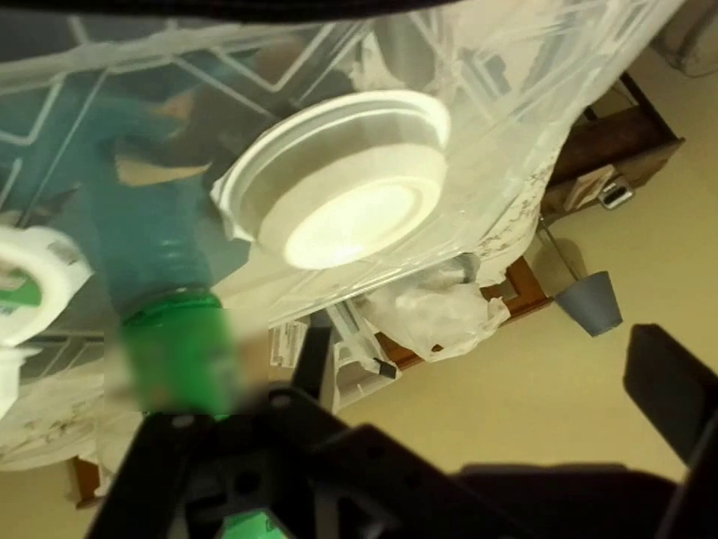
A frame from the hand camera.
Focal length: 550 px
How far into the scene is point x=710, y=294, counting from the camera in m? -> 1.88 m
Distance of point x=132, y=305 from the lens in m? -> 0.40 m
Estimate the distance that separates point x=707, y=159 and point x=608, y=447. (Unit: m) -> 1.10 m
Of the two, point x=185, y=282 and point x=628, y=267, which is closest to the camera? -> point x=185, y=282
Could you estimate how far point x=608, y=447 is from the camera in m? -> 1.79 m
